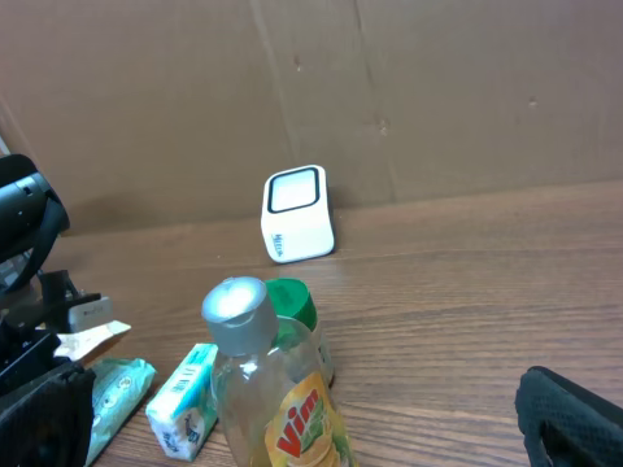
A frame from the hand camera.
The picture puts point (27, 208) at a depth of 12 inches.
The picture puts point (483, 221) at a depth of 20 inches.
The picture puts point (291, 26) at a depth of 22 inches.
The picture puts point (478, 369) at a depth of 13 inches.
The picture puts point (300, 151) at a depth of 26 inches.
